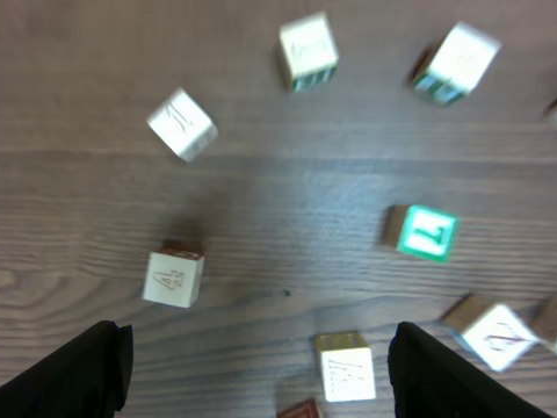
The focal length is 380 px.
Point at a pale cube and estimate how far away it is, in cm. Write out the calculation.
Location: (173, 279)
Edges: (147, 273), (199, 282)
Apparent span = √((199 - 147)² + (282 - 273)²) = 53 px
Physical span ≈ 3.3 cm
Depth = focal length · physical span / apparent span = 380 · 3.3 / 53 = 23.7 cm
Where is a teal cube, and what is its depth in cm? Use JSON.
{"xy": [422, 233], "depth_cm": 22.3}
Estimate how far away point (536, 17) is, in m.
0.254
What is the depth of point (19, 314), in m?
0.272
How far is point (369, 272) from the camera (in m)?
0.255
